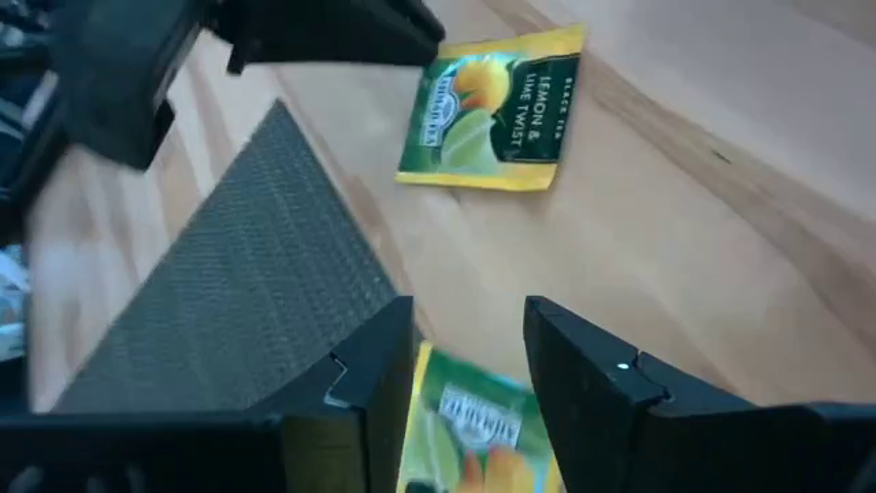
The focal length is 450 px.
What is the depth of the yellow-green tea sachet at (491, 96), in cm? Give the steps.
True span: about 6.5 cm
Opposite edges: (476, 187), (502, 40)
Apparent span = sqrt((502 - 476)^2 + (187 - 40)^2) = 149 px
Distance from the camera = focal length * true span / apparent span = 450 * 6.5 / 149 = 19.6 cm
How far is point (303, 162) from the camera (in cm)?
24.9
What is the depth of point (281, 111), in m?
0.272
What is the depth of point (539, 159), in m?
0.168
